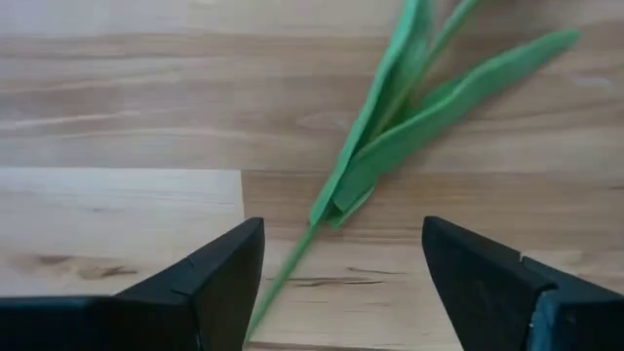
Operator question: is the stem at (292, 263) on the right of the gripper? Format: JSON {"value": false}
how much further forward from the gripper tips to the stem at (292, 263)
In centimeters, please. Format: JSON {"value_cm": 2.6}
